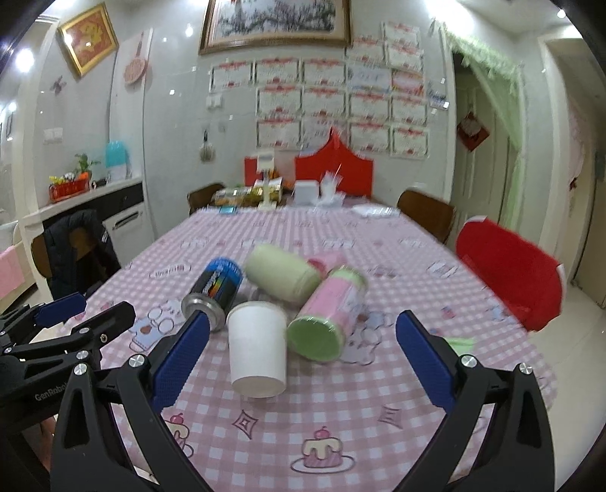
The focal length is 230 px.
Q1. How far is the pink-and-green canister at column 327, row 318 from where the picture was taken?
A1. 239 mm, roughly.

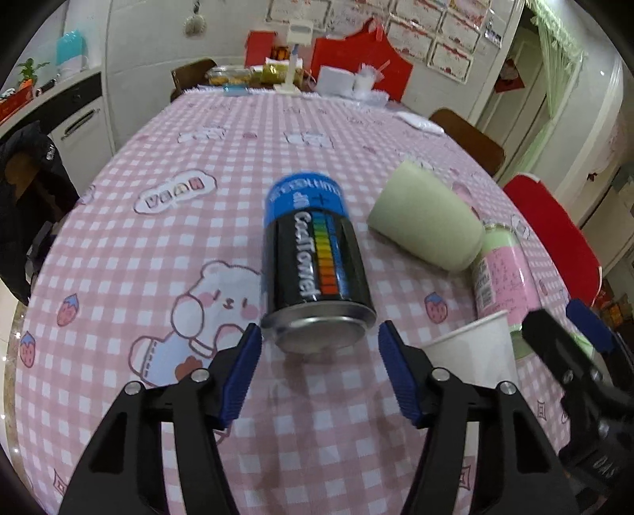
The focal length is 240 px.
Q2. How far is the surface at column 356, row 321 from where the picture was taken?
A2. 115 mm, roughly.

